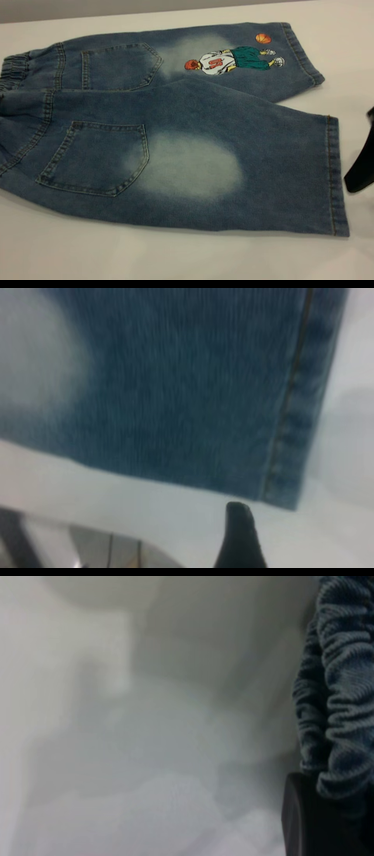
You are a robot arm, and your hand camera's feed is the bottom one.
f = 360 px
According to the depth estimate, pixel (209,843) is 17 cm from the camera.
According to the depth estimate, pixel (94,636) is 14 cm from the camera.
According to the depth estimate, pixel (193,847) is 17 cm from the camera.
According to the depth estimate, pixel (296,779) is 12 cm from the camera.
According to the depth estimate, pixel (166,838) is 17 cm from the camera.
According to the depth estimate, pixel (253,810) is 17 cm from the camera.
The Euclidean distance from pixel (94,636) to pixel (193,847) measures 11 cm.
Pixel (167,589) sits 13 cm from the camera.
